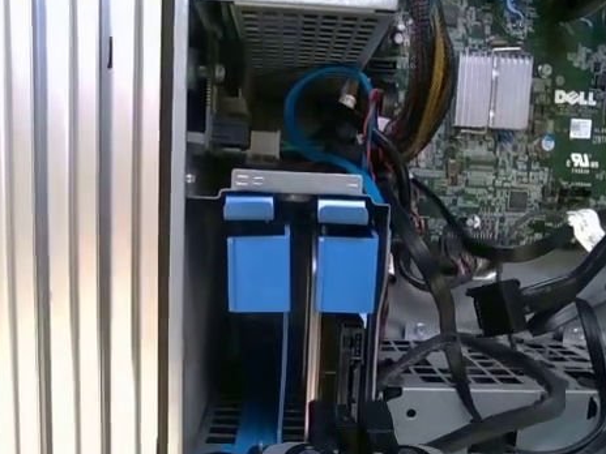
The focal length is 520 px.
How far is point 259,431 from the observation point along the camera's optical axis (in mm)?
227

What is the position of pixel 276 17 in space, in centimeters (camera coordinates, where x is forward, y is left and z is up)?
(17.4, 0.9, 6.9)

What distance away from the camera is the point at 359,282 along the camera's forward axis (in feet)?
0.58

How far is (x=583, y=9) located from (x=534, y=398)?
0.647ft

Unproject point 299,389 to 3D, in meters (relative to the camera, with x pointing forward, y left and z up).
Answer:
(0.210, 0.001, -0.067)

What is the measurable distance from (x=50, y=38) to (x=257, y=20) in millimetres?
208

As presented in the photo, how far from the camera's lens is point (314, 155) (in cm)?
24.1

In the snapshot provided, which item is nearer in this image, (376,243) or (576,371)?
(376,243)

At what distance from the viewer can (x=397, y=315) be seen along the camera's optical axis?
1.076 ft

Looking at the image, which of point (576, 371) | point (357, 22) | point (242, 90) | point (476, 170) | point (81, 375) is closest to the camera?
point (357, 22)

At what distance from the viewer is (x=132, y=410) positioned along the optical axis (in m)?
0.34

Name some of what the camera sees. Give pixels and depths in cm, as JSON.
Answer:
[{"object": "disk", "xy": [311, 335], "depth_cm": 18.6}]

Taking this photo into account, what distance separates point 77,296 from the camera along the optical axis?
1.086ft

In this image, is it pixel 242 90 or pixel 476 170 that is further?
pixel 476 170

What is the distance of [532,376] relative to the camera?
25.4 centimetres

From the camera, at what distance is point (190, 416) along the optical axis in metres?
0.20

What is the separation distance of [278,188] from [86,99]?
207mm

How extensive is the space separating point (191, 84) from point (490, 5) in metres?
0.21
